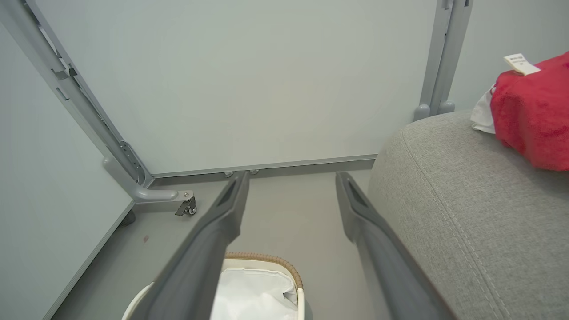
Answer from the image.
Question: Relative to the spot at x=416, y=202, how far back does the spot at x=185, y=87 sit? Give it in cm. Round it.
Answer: Subtracting the depth of the spot at x=416, y=202 from that of the spot at x=185, y=87 gives 34 centimeters.

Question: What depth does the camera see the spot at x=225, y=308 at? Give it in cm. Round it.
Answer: Along the camera's viewing axis, the spot at x=225, y=308 is 43 centimeters out.

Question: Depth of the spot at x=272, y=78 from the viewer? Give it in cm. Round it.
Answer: Measured from the camera, the spot at x=272, y=78 is 58 centimeters away.

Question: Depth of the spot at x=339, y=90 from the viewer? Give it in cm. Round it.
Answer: The spot at x=339, y=90 appears at a camera distance of 58 centimeters.

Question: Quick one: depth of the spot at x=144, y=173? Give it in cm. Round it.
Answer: In camera coordinates, the spot at x=144, y=173 has a depth of 81 centimeters.

